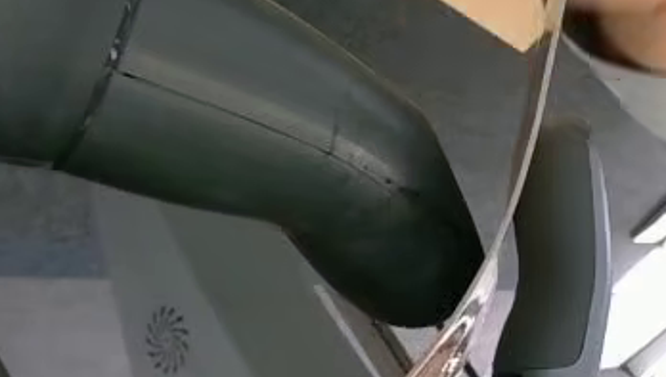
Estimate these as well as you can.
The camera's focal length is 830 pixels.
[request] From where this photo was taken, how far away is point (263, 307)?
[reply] Looks like 43.2 in.
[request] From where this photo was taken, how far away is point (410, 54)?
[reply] Looks like 71.2 in.
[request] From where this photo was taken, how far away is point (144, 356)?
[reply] Looks like 45.8 in.
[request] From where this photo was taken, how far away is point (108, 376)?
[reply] Looks like 86.2 in.
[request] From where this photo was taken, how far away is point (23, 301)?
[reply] Looks like 70.8 in.
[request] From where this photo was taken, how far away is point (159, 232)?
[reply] Looks like 44.8 in.
